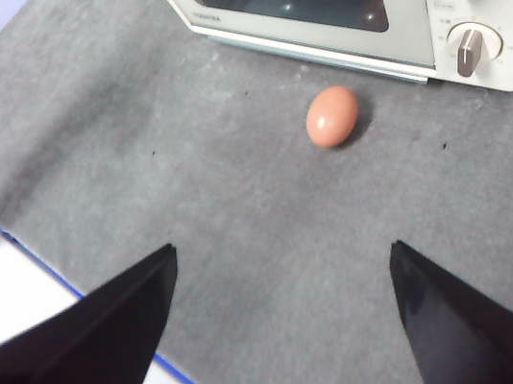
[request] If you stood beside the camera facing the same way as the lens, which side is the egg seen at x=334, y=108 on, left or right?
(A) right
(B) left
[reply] A
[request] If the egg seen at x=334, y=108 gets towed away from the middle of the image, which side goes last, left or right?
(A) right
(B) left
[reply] B
